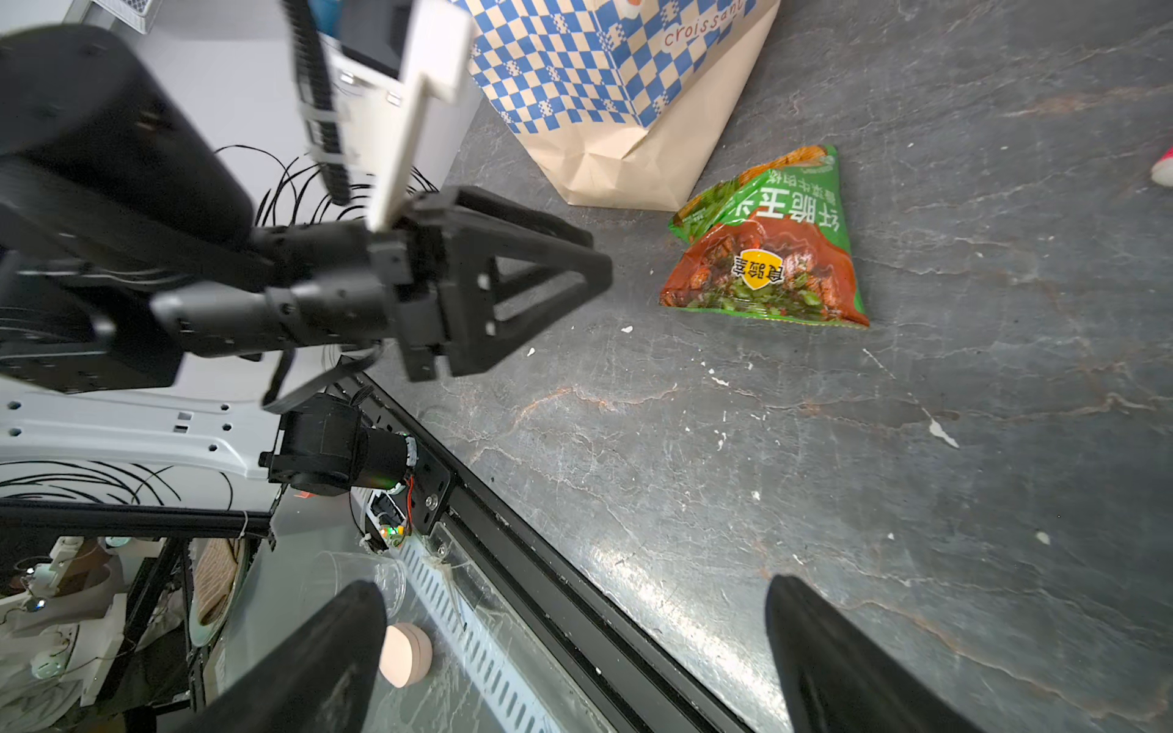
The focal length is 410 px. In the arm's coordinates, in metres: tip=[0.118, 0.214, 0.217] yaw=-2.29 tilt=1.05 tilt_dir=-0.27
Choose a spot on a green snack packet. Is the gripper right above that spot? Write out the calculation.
Green snack packet: pixel (763, 227)
Going straight down, the gripper lands at: (777, 574)
Offset right in the image: about 0.043 m (measured parallel to the ground, though from here the point appears left of the landing spot)
Offset up in the image: about 0.182 m
Image right, in the arm's axes = (cos(yaw), sin(yaw)) = (cos(-2.29), sin(-2.29)) = (-0.659, -0.752)
Image up, in the arm's axes = (-sin(yaw), cos(yaw)) = (0.752, -0.659)
Move = offset right * image right + offset up * image up = 0.043 * (-0.659, -0.752) + 0.182 * (0.752, -0.659) = (0.109, -0.152) m
Target = tip + move = (0.118, 0.214) + (0.109, -0.152) = (0.227, 0.062) m
Distance to move = sqrt(0.109^2 + (-0.152)^2) = 0.187 m
Lined up (within 0.02 m)? 0.187 >= 0.02, so no
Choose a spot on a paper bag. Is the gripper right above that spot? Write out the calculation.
Paper bag: pixel (613, 82)
Going straight down, the gripper lands at: (777, 574)
Offset right in the image: about -0.019 m
Offset up in the image: about 0.288 m
Image right, in the arm's axes = (cos(yaw), sin(yaw)) = (cos(-2.29), sin(-2.29)) = (-0.659, -0.752)
Image up, in the arm's axes = (-sin(yaw), cos(yaw)) = (0.752, -0.659)
Move = offset right * image right + offset up * image up = -0.019 * (-0.659, -0.752) + 0.288 * (0.752, -0.659) = (0.229, -0.176) m
Target = tip + move = (0.118, 0.214) + (0.229, -0.176) = (0.347, 0.038) m
Distance to move = sqrt(0.229^2 + (-0.176)^2) = 0.289 m
Lined up (within 0.02 m)? 0.289 >= 0.02, so no
